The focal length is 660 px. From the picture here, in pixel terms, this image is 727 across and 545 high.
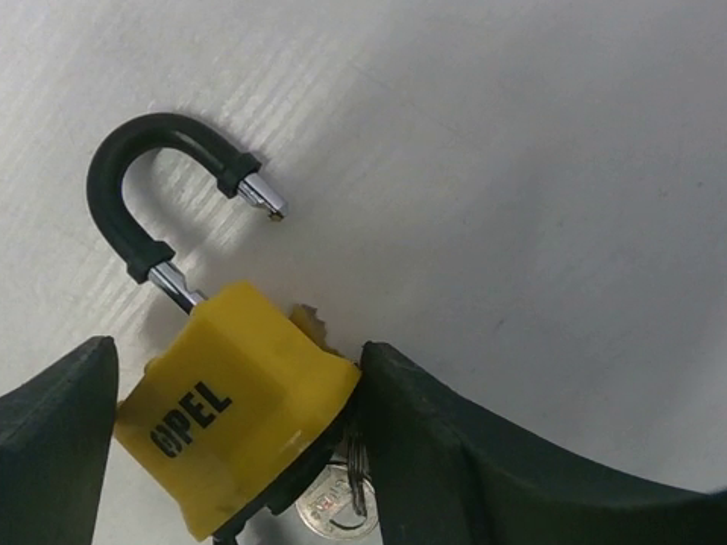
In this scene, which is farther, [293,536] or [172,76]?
[293,536]

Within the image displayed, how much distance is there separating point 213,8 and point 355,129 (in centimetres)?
4.1

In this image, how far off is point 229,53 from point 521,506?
111 millimetres

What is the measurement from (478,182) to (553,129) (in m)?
0.018

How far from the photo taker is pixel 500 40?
0.453 feet

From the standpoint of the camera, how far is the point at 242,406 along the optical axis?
0.127m

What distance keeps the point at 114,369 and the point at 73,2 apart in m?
0.083

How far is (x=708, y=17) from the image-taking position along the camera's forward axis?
0.136 m

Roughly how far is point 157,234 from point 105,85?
0.036 metres

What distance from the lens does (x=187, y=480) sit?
0.132 meters

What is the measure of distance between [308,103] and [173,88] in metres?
0.031

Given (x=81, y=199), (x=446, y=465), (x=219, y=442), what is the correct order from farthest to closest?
1. (x=81, y=199)
2. (x=219, y=442)
3. (x=446, y=465)

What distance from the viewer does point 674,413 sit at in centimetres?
15.3

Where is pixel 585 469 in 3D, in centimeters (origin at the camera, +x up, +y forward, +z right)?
(-2.3, 8.2, 2.5)

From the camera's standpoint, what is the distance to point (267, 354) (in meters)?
0.127

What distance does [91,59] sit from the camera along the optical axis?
0.142m

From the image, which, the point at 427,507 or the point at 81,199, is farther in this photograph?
the point at 81,199

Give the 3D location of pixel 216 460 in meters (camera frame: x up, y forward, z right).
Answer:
(-0.038, 0.130, -0.030)

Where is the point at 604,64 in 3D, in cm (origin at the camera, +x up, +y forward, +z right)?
(4.1, 13.8, 4.6)

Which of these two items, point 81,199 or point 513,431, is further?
point 81,199

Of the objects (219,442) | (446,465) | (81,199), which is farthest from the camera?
(81,199)

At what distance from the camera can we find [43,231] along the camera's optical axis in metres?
0.151

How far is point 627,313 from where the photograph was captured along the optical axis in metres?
0.149
